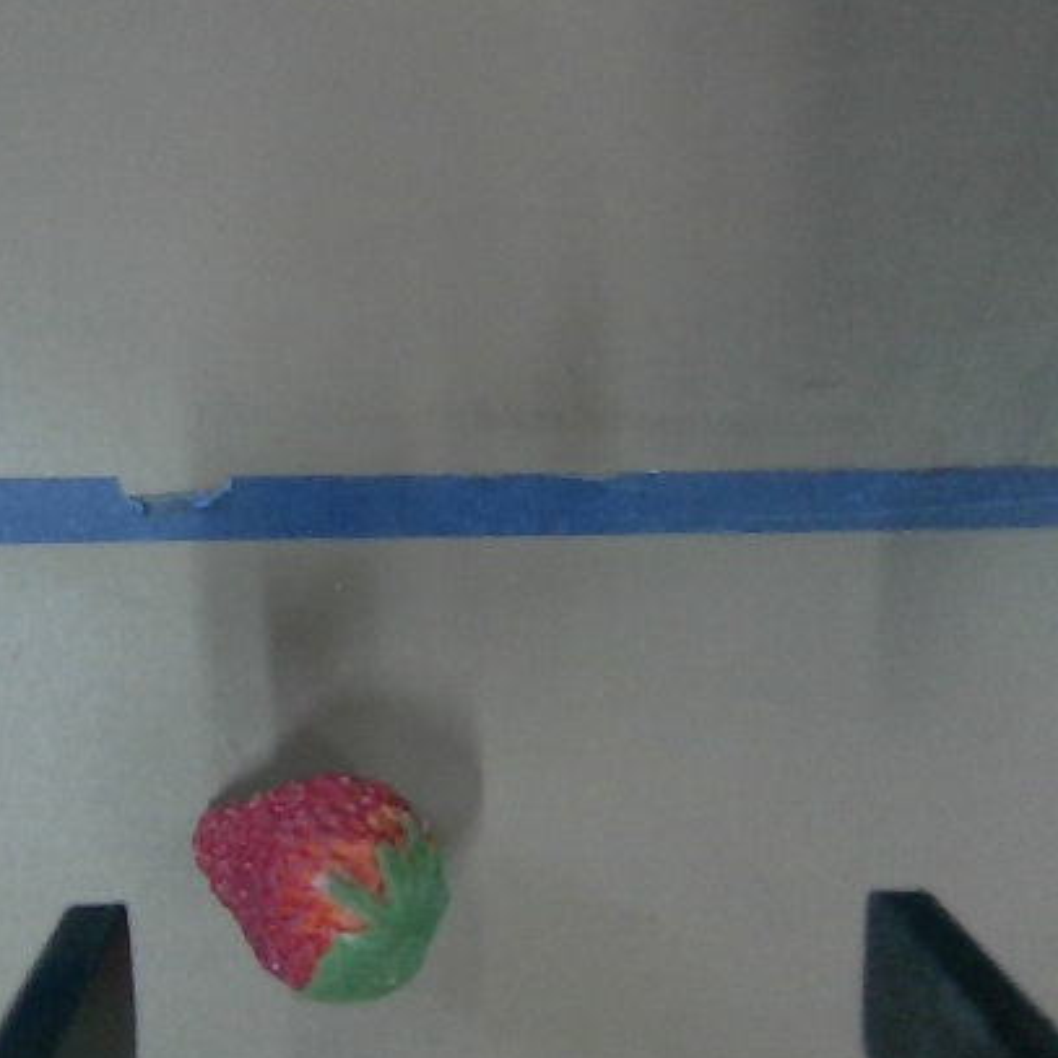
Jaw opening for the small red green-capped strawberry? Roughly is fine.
3cm.
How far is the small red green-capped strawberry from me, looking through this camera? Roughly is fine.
17cm.
